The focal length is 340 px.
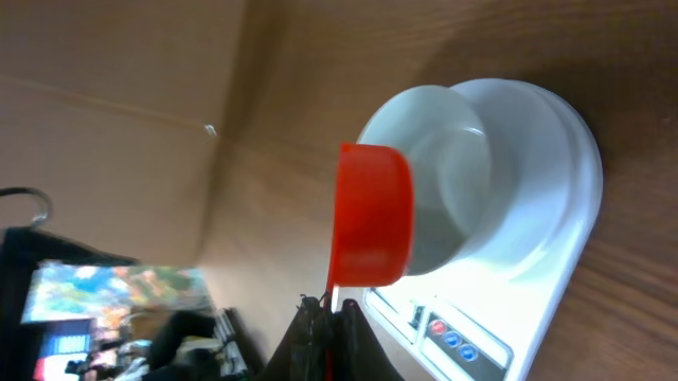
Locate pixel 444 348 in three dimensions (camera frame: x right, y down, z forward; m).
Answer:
(0.081, 0.119, 0.257)

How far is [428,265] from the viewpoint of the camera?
0.201 metres

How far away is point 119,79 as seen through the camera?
31.66 inches

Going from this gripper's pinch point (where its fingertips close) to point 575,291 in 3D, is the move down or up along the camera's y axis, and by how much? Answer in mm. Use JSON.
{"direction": "down", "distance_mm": 27}

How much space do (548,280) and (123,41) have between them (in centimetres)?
93.9

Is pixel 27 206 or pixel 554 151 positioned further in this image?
pixel 27 206

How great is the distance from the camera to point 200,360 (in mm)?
561

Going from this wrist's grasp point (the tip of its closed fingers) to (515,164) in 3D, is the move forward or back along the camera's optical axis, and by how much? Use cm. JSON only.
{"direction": "forward", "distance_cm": 10.6}

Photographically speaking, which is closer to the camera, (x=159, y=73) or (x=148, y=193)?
(x=159, y=73)

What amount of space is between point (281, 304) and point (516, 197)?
1.342 feet

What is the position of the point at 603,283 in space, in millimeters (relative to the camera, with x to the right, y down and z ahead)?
(153, 53, 195)

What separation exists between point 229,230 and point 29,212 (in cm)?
47.3

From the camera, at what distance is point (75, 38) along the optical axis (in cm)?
74.3

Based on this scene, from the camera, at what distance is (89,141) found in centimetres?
80.9

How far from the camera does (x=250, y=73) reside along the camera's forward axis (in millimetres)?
788

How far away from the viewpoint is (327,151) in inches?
18.29

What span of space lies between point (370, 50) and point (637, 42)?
26.9 cm

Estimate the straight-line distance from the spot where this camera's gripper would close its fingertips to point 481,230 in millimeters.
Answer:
118

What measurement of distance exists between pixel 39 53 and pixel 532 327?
979mm

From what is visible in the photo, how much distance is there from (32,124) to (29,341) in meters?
0.691

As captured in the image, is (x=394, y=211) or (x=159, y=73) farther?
(x=159, y=73)

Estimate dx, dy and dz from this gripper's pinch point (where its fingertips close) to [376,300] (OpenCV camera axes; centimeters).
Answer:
(3.9, 7.0, 23.3)

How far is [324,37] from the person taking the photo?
0.516 m

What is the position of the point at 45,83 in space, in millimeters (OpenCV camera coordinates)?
(-632, -232, 740)

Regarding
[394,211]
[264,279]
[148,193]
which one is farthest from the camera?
[148,193]

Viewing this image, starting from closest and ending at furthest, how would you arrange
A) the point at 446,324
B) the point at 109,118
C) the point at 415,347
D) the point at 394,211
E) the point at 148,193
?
the point at 394,211 → the point at 446,324 → the point at 415,347 → the point at 109,118 → the point at 148,193

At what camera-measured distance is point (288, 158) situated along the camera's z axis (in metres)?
0.565
